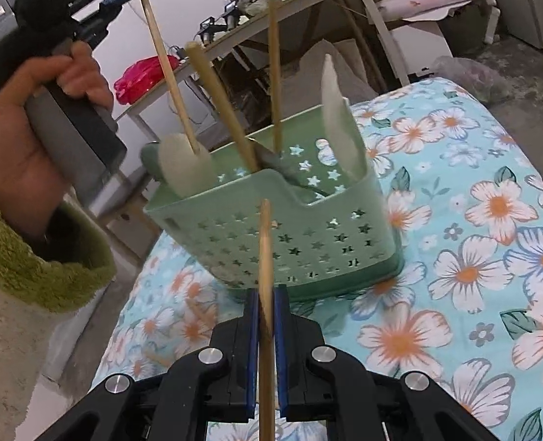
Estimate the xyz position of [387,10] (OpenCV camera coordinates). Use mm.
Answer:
(655, -1176, 1295)

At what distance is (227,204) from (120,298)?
5.386 feet

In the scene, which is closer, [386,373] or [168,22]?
[386,373]

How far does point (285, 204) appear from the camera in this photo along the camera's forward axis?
0.193 metres

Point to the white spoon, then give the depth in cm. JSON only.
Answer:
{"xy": [186, 167], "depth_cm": 20.6}

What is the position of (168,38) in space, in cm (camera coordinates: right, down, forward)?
(-84.9, -153.2, 210.2)

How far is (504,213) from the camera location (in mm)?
196

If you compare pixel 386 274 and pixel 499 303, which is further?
pixel 386 274

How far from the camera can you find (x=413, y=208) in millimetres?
266

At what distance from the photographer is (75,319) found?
1.503 m

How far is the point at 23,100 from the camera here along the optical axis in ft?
0.404

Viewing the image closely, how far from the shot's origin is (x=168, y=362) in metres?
0.286

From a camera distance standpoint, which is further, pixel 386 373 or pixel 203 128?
pixel 203 128

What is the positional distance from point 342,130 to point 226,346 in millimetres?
136

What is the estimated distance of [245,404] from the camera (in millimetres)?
65

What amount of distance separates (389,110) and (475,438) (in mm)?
407

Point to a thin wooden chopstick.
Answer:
(168,68)

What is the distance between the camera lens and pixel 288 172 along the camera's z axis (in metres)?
0.180

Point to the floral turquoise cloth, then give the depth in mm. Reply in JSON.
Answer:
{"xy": [512, 273], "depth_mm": 166}

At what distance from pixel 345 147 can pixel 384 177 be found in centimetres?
15.1
